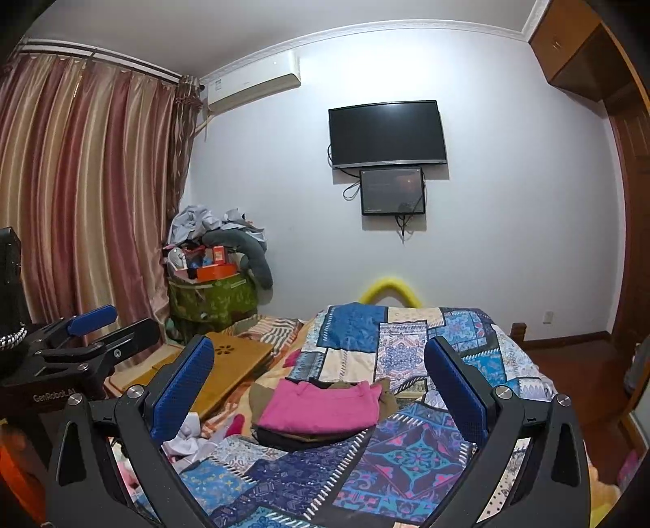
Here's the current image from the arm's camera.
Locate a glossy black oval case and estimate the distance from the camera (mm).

Glossy black oval case not visible

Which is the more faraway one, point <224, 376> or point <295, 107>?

Point <295, 107>

